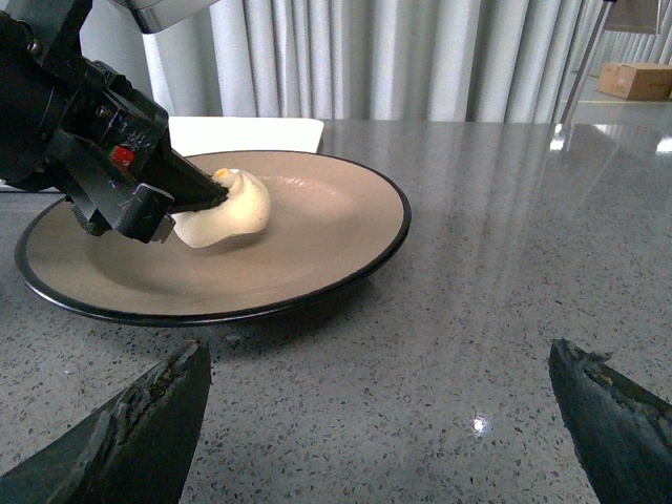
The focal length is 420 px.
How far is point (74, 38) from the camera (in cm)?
17.2
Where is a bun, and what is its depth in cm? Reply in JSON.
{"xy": [236, 208], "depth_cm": 24.3}
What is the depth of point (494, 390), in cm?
19.7
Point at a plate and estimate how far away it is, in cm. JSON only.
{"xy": [315, 252], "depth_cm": 27.9}
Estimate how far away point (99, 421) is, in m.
0.069
